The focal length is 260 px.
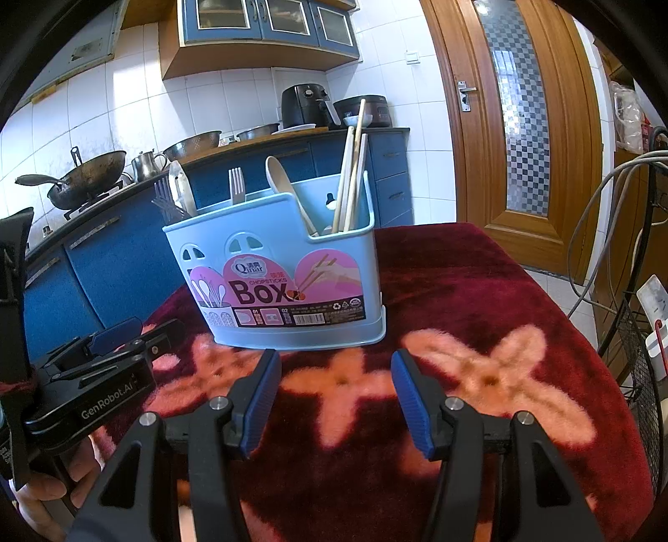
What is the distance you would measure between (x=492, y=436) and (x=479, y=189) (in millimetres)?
1482

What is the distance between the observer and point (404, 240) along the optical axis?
41.3cm

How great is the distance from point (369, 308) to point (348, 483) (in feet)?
0.452

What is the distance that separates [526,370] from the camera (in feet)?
0.504

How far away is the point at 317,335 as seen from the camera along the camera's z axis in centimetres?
22.8

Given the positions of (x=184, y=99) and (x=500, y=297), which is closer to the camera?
(x=500, y=297)

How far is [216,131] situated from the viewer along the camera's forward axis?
0.689 m

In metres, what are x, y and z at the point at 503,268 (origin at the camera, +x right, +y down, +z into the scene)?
(0.223, -0.028, 0.287)

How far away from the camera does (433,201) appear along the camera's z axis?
4.679ft

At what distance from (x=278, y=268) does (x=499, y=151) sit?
1.397 metres

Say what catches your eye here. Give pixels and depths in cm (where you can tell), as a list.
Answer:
- white fork (236, 184): 22.0 cm
- light blue utensil box (288, 271): 19.5 cm
- white spoon (288, 190)
- dark red flowered tablecloth (480, 300): 24.3 cm
- wooden door (514, 113): 81.5 cm

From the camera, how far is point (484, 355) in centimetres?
18.1

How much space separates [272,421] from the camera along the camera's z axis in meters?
0.163

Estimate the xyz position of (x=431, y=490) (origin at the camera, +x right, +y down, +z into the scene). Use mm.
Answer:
(53, 110, 100)

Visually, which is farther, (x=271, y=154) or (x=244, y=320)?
(x=271, y=154)

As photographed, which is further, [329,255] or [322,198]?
[322,198]

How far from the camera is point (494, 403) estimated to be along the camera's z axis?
0.138m

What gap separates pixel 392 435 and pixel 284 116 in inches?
53.74
